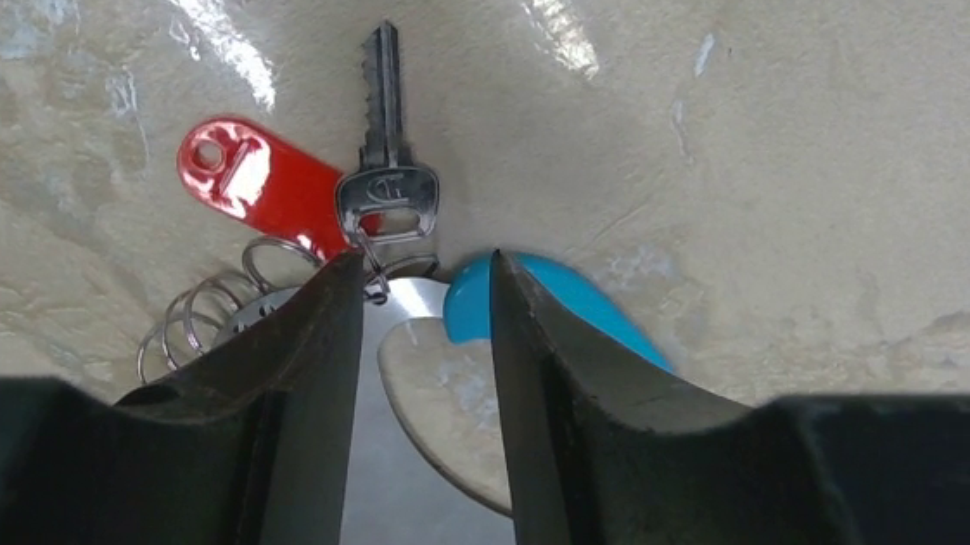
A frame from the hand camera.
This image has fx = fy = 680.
Please tell me how long the red-tagged key @ x=237, y=168 is. (Unit: inches) Tell me briefly.
Roughly 1.5 in at its longest.
Tell me the distance from the viewpoint to the red-tagged key @ x=237, y=168. (Unit: inches) Tell me briefly.
Around 6.1 in.
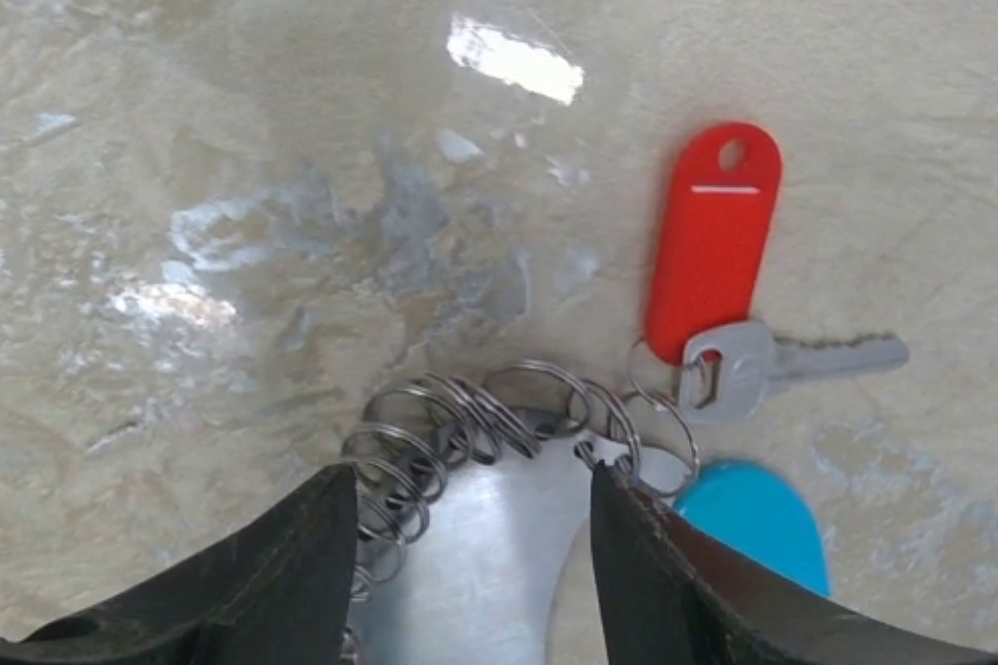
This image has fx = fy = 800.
Tell me the distance from the viewpoint to the red-tagged key @ x=724, y=192. (Unit: inches) Tell me briefly.
Around 5.8 in.
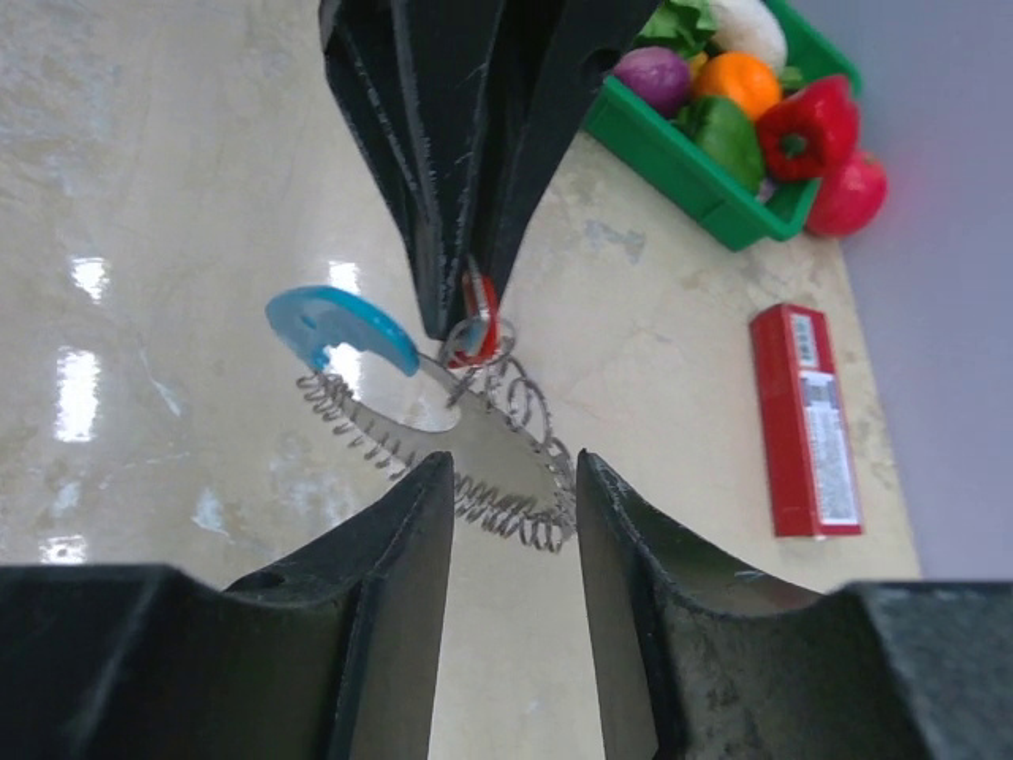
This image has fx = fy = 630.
Tell me the distance from the viewpoint to the red box @ x=811, y=471. (Unit: inches) Tell me briefly.
Around 18.5 in.
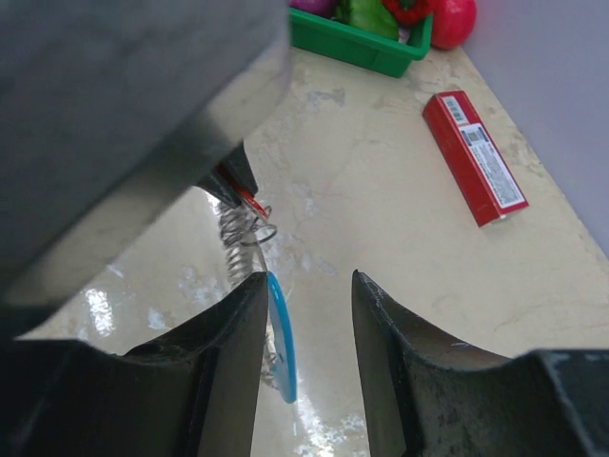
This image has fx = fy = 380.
Tell me the distance from the viewpoint to the red box @ x=493, y=195. (Unit: inches) Tell me briefly.
Around 18.1 in.
